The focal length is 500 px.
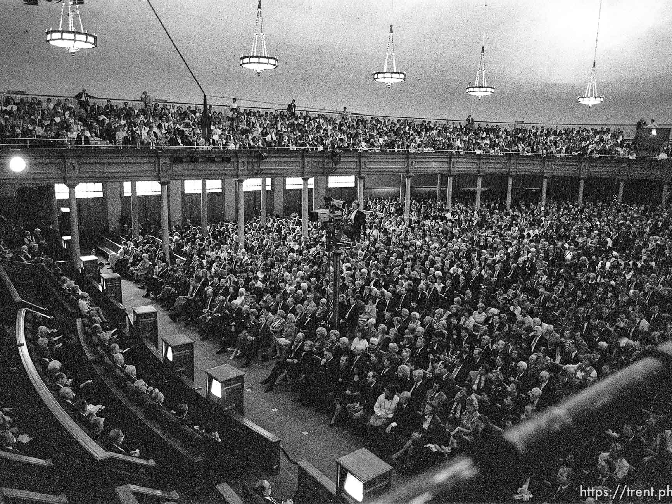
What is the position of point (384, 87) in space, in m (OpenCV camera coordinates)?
(3.32, -11.27, 34.12)

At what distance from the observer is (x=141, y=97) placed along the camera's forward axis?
24.7m

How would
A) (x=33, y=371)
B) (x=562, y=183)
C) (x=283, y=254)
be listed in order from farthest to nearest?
(x=562, y=183) > (x=283, y=254) > (x=33, y=371)

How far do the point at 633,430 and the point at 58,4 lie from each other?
24.5 metres

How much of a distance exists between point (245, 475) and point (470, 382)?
3903 mm

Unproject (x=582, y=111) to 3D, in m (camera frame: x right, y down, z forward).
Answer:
(18.18, -10.38, 37.35)

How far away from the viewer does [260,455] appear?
7.49 meters

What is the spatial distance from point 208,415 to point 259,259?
27.6 feet

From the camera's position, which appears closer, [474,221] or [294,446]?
[294,446]

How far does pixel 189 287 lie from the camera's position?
592 inches

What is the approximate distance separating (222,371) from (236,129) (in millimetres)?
15555

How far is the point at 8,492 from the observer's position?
4.52 meters

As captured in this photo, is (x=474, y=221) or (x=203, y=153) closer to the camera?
(x=203, y=153)

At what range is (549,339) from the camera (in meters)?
9.75

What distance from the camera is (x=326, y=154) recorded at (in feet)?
75.9

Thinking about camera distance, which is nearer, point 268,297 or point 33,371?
point 33,371

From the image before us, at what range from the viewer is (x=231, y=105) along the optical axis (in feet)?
93.6

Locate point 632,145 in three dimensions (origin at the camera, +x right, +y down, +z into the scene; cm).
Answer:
(1951, -701, 3342)

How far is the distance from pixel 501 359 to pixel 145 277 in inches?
508

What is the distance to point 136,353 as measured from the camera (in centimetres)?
1047

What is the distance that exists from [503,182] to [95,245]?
28.7 m

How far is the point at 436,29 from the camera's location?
31.1 m

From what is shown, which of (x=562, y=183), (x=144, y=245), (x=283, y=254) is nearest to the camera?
(x=283, y=254)
